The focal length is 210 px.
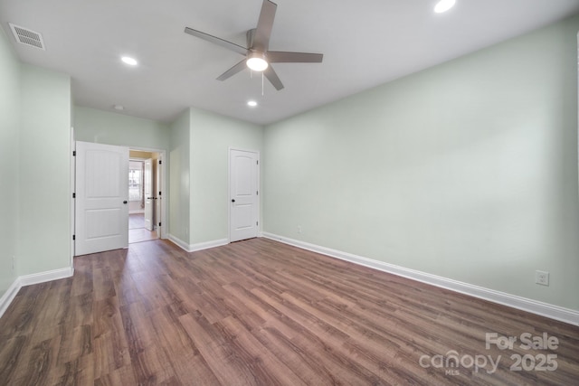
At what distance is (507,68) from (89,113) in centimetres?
640

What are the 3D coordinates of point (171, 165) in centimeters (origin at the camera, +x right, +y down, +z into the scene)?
(-277, -64, 501)

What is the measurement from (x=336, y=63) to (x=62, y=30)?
288cm

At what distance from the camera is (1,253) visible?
85.4 inches

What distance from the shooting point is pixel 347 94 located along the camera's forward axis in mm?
3561

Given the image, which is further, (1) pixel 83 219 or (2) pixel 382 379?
(1) pixel 83 219

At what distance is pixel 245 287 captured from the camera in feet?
8.79

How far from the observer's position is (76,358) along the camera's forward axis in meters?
1.56

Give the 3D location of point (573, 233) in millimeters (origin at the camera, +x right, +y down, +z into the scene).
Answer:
(2615, 375, 1968)

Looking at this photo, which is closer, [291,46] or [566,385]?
[566,385]

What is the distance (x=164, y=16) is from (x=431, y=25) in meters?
2.51

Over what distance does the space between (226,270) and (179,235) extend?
198 cm

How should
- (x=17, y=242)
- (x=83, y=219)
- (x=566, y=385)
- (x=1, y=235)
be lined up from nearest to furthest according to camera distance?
(x=566, y=385)
(x=1, y=235)
(x=17, y=242)
(x=83, y=219)

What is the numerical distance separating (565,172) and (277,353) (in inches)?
120

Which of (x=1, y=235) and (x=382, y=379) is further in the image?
(x=1, y=235)

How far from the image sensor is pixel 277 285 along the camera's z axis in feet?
9.04

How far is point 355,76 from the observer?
297 centimetres

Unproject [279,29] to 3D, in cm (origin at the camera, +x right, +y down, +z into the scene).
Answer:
(-10, -161, 209)

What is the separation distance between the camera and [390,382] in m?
1.38

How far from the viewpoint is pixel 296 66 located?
271 cm

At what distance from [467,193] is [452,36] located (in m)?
1.69

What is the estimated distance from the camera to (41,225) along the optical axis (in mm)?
2789

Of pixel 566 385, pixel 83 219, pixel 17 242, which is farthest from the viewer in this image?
pixel 83 219
